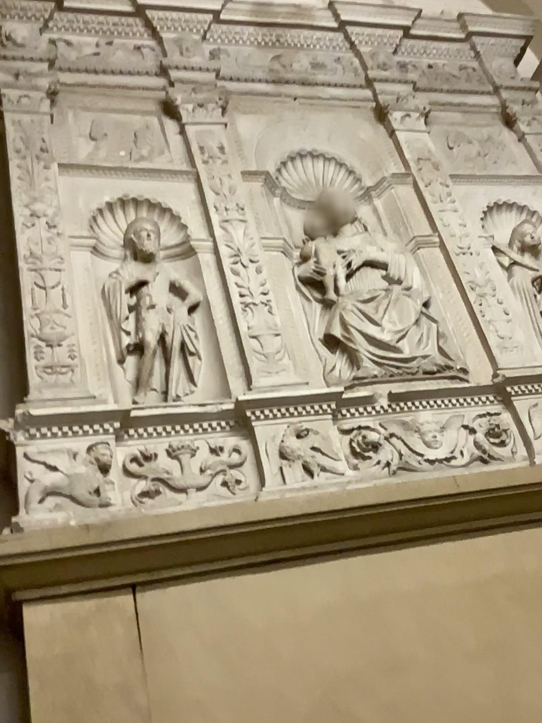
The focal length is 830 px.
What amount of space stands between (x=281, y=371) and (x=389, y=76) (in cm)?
155

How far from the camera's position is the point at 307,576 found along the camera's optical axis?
1.90 m

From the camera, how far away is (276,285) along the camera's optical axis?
2485 millimetres

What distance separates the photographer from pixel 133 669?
170 cm

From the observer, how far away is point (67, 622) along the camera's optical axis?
172cm

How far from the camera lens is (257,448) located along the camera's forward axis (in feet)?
6.91

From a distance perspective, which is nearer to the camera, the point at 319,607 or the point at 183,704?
the point at 183,704

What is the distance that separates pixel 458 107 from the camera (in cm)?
327

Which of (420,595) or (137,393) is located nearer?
(420,595)

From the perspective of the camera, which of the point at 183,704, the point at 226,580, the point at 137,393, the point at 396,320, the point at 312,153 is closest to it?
the point at 183,704

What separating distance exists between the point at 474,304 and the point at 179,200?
99 cm

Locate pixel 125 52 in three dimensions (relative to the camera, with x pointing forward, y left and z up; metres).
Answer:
(2.98, 0.52, 1.11)

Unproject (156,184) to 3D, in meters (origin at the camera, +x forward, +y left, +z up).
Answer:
(2.64, 0.36, 0.56)

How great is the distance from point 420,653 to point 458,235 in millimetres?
1473

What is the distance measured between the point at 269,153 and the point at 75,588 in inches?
66.5

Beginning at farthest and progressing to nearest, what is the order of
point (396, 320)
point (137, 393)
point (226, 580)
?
1. point (396, 320)
2. point (137, 393)
3. point (226, 580)

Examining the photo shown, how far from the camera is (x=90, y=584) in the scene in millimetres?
1768

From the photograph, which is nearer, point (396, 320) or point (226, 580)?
point (226, 580)

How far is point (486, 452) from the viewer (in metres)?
2.24

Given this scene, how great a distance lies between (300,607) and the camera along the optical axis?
186 centimetres

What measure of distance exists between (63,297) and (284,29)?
63.2 inches

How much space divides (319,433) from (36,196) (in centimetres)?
108

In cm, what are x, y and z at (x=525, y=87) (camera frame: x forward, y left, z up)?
(340, -106, 115)
